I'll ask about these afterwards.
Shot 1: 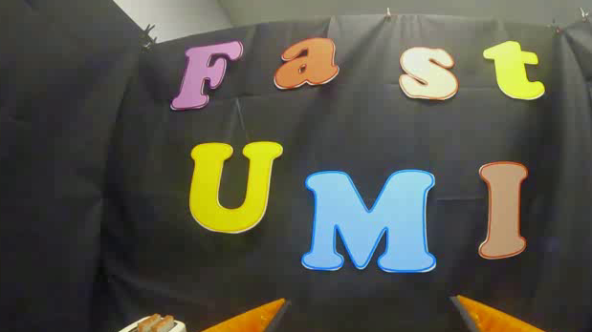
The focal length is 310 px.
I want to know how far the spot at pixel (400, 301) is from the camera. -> 68cm
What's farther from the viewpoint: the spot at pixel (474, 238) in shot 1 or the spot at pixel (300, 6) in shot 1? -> The spot at pixel (300, 6) in shot 1
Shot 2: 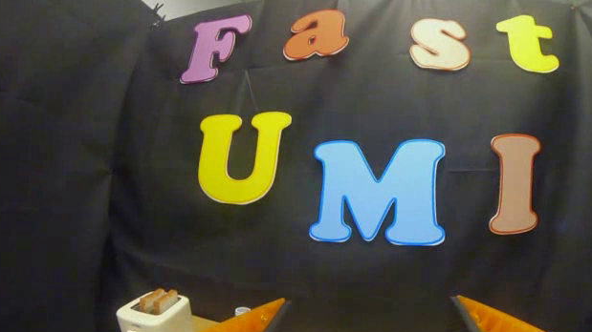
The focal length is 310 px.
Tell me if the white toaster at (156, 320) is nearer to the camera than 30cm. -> No
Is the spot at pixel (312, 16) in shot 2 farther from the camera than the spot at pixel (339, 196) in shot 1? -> Yes
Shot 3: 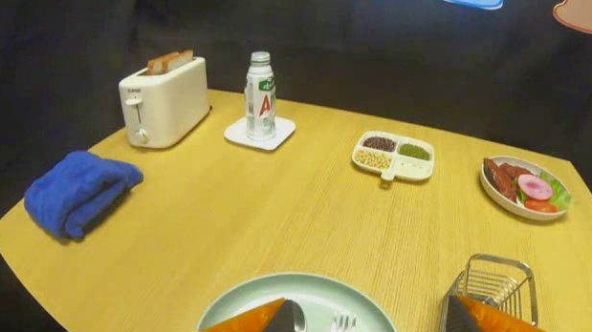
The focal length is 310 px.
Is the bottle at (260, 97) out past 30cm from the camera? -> Yes
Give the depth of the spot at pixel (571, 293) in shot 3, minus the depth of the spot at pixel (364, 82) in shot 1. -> -59cm
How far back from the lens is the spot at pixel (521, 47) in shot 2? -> 67cm
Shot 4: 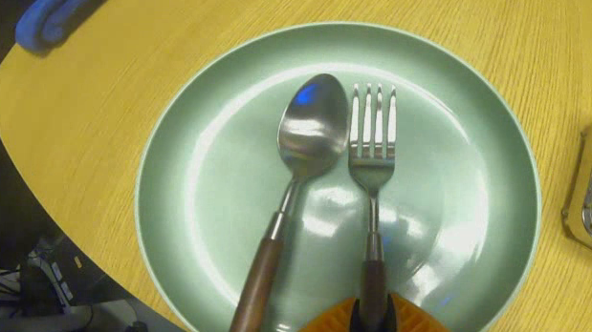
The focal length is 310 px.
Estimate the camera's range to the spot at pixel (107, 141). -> 20cm
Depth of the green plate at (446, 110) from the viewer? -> 16cm
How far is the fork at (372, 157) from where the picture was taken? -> 16cm
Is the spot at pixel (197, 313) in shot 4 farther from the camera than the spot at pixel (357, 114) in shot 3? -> No
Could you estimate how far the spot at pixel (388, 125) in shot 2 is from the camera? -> 76cm
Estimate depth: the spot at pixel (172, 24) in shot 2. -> 112cm
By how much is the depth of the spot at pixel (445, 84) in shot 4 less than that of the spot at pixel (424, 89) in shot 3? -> 49cm
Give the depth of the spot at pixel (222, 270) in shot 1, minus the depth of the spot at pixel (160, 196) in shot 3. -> 36cm
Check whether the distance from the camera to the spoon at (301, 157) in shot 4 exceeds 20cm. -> No
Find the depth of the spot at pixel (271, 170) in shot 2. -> 85cm
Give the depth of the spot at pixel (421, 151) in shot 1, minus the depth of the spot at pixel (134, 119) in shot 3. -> 20cm
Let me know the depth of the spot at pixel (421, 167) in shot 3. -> 52cm
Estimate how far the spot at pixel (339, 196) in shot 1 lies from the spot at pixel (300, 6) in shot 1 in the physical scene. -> 130cm
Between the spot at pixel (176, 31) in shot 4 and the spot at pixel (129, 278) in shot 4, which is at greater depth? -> The spot at pixel (176, 31) in shot 4
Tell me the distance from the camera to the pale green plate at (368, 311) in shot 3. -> 29cm
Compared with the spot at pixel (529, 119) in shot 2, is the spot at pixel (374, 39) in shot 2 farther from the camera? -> Yes
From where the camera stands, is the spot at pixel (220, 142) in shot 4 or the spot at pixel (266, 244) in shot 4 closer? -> The spot at pixel (266, 244) in shot 4
